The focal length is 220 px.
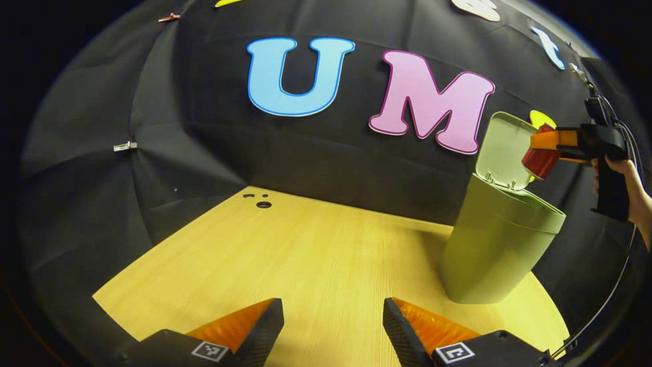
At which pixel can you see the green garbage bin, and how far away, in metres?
[495,242], 0.276 metres

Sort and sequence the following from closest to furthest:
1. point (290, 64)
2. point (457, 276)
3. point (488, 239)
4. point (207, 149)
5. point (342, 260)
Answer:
1. point (488, 239)
2. point (457, 276)
3. point (342, 260)
4. point (290, 64)
5. point (207, 149)

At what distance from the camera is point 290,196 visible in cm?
84.5

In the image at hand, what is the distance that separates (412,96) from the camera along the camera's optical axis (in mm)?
538

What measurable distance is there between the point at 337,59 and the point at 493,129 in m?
0.462

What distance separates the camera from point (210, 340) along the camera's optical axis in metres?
0.071

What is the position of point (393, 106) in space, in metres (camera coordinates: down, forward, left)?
(-0.257, 0.565, -0.192)

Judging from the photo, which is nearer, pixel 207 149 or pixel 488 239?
pixel 488 239

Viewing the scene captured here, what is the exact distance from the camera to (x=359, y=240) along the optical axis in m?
0.591

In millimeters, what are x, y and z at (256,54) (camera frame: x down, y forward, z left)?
(-471, 539, 220)

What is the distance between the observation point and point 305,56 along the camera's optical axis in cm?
53.3

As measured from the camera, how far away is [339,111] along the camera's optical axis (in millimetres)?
605

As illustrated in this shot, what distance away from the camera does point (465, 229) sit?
388 mm

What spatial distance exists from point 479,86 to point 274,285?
812mm

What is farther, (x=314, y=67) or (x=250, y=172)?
(x=250, y=172)

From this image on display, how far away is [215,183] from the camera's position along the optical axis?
78.1 cm

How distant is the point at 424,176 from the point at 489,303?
47.3 centimetres

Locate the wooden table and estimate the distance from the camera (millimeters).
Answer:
(318, 255), 502 millimeters

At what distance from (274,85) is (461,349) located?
0.717 meters
